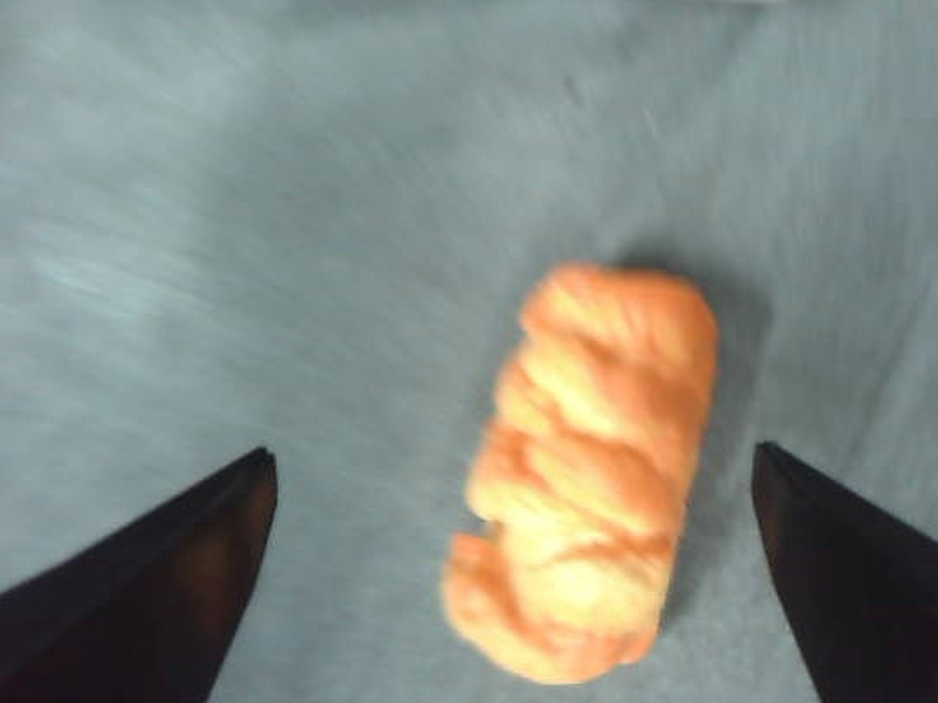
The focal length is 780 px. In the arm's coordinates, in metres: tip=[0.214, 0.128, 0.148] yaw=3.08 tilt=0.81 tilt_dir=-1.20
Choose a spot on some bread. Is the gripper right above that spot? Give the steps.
Bread: at (592, 468)
Spot straight below the gripper: (644, 506)
Error right in the picture ≈ -0.012 m
Error up in the picture ≈ 0.009 m
Picture right, in the arm's axes = (cos(yaw), sin(yaw)) = (cos(3.08), sin(3.08)) = (-0.998, 0.062)
Picture up, in the arm's axes = (-sin(yaw), cos(yaw)) = (-0.062, -0.998)
Move = error right × picture right + error up × picture up = -0.012 × (-0.998, 0.062) + 0.009 × (-0.062, -0.998) = (0.011, -0.010) m
Goal = tip + move = (0.214, 0.128) + (0.011, -0.010) = (0.225, 0.118) m
Length of the move = √(0.011² + (-0.010)²) = 0.015 m
Lined up (within 0.02 m)? 0.015 < 0.02, so yes
